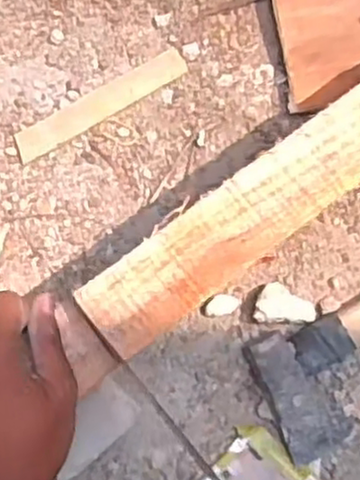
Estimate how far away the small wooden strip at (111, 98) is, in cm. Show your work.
Edges: (18, 150), (183, 58)
True span ~ 16.2 cm
Span in the image = sqrt((183 - 18)**2 + (150 - 58)**2) = 189 px
Focal length ~ 710 px
Depth = focal length * true span / span in the image = 710 * 16.2 / 189 = 60.9 cm
